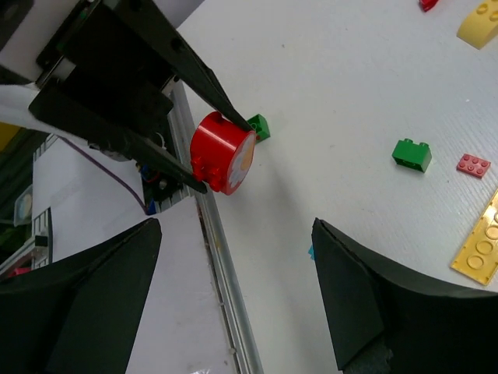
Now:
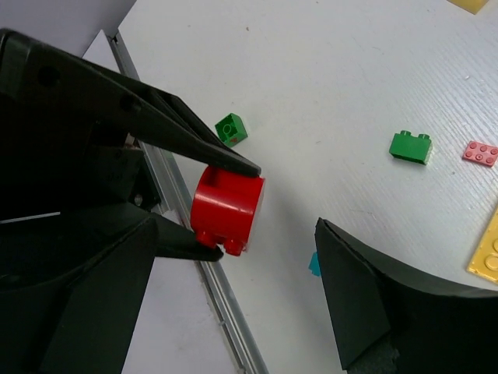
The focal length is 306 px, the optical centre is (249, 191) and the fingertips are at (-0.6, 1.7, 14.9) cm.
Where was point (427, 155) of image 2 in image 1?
[425, 162]
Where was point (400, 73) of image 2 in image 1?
[410, 92]
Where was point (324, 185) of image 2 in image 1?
[331, 183]
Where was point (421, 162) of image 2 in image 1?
[420, 169]
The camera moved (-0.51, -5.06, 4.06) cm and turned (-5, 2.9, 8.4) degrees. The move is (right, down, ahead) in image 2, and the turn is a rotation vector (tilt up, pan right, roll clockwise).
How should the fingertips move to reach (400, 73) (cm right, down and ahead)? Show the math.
Match in image 1: (410, 92)
Lens distortion: small
Without the rotation = (410, 92) rotated by (5, -2.9, -8.4) degrees = (378, 43)
Disparity in y = 43 - 73 = -30 px
Pixels from centre = 43 - 191 = -148 px
Depth = (focal length · move down - pixels from centre · move ahead) / disparity = (306 · (-5.06) - (-148) · 4.06) / (-30) = (-1548.36 - (-600.88)) / (-30) = -947.48 / (-30) = 31.6 cm
Right of the camera ≈ 15.8 cm
Down from the camera ≈ -12.3 cm
Offset = (right, down, depth) - fingertips = (15.8, -12.3, 31.6) - (-0.6, 1.7, 14.9) = (16.4, -14.0, 16.7) cm
Is that point where the fingertips would close? no
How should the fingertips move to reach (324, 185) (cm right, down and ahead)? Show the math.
Match in image 1: (331, 183)
Lens distortion: small
Without the rotation = (331, 183) rotated by (5, -2.9, -8.4) degrees = (311, 146)
Disparity in y = 146 - 185 = -39 px
Pixels from centre = 146 - 191 = -45 px
Depth = (focal length · move down - pixels from centre · move ahead) / disparity = (306 · (-5.06) - (-45) · 4.06) / (-39) = (-1548.36 - (-182.7)) / (-39) = -1365.66 / (-39) = 35.0 cm
Right of the camera = (x - centre x) · depth / focal length = (324 - 249) · 35.0 / 306 = 8.6 cm
Down from the camera = (y - centre y) · depth / focal length = (185 - 191) · 35.0 / 306 = -0.7 cm
Offset = (right, down, depth) - fingertips = (8.6, -0.7, 35.0) - (-0.6, 1.7, 14.9) = (9.2, -2.4, 20.1) cm
Is that point where the fingertips would close? no
